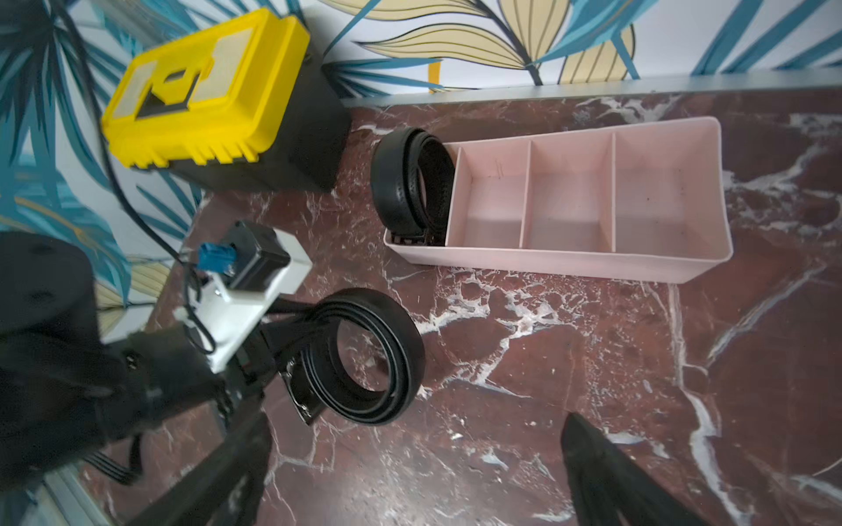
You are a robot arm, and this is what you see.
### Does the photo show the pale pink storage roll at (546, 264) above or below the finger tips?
above

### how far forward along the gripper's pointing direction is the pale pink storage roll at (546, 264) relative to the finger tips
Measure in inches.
7.8 inches

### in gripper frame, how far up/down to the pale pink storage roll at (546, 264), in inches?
down: 1.9 inches

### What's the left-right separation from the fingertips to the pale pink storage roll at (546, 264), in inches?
right: 5.1 inches

